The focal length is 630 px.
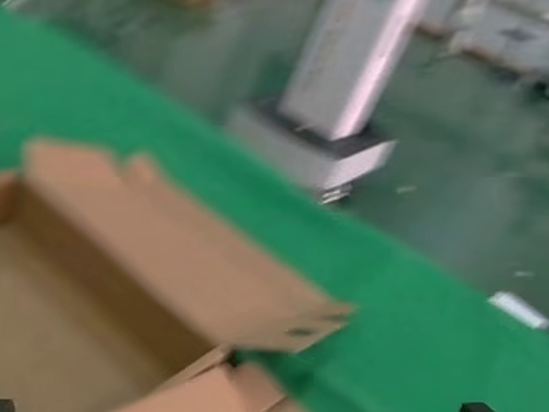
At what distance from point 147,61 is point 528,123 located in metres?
3.292

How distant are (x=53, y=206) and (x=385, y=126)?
3.678 metres

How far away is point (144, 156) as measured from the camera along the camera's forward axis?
0.730 metres

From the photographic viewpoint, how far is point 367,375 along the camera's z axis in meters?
0.573

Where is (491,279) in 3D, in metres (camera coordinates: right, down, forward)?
(0.900, 0.300, 2.818)

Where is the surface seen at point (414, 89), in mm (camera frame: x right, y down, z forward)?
(1087, -925, 5086)

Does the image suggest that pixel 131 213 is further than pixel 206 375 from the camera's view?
Yes

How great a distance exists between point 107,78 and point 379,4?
168.4 cm

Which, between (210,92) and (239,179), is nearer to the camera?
(239,179)

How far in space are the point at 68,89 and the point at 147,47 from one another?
311.0 cm

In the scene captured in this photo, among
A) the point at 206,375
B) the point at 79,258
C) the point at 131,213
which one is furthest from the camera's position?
the point at 131,213

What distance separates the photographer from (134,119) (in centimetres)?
84.3

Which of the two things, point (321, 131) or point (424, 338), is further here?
point (321, 131)

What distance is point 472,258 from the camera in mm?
2917

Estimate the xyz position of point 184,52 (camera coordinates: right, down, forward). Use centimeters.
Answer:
(-57.7, -98.7, 395.5)

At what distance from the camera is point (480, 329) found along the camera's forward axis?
715mm

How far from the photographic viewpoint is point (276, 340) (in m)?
0.494

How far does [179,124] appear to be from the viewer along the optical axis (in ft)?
2.904

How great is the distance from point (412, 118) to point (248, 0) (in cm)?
228.1

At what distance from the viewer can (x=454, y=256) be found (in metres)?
2.866

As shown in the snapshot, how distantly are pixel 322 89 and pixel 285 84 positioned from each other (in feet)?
5.067

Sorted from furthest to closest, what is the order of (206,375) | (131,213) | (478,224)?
(478,224) → (131,213) → (206,375)

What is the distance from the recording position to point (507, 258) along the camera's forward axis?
3049mm
